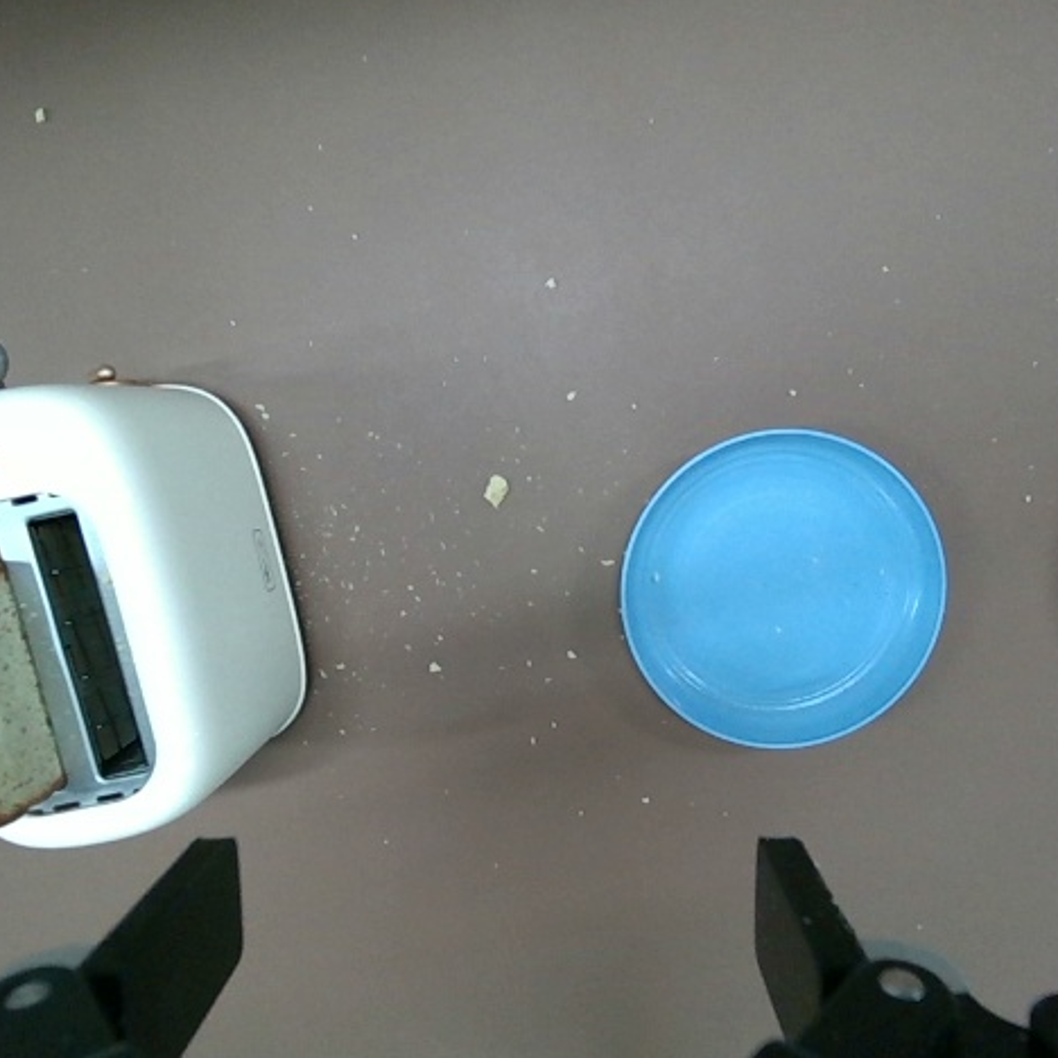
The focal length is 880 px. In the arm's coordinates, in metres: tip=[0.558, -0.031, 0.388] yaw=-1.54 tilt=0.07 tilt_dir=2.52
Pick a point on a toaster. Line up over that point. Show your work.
Toaster: pixel (200, 582)
Going straight down, the gripper lands at: (568, 531)
Gap right in the picture ~ -0.179 m
Gap up in the picture ~ -0.002 m
Picture right, in the arm's axes = (cos(yaw), sin(yaw)) = (cos(-1.54), sin(-1.54)) = (0.031, -1.000)
Picture up, in the arm's axes = (-sin(yaw), cos(yaw)) = (1.000, 0.031)
Move = gap right * picture right + gap up * picture up = -0.179 * (0.031, -1.000) + (-0.002) * (1.000, 0.031) = (-0.008, 0.179) m
New position = tip + move = (0.558, -0.031) + (-0.008, 0.179) = (0.550, 0.148) m
Length of the move = sqrt((-0.008)**2 + 0.179**2) = 0.179 m
Lined up before moving (within 0.02 m)? 0.179 >= 0.02, so no
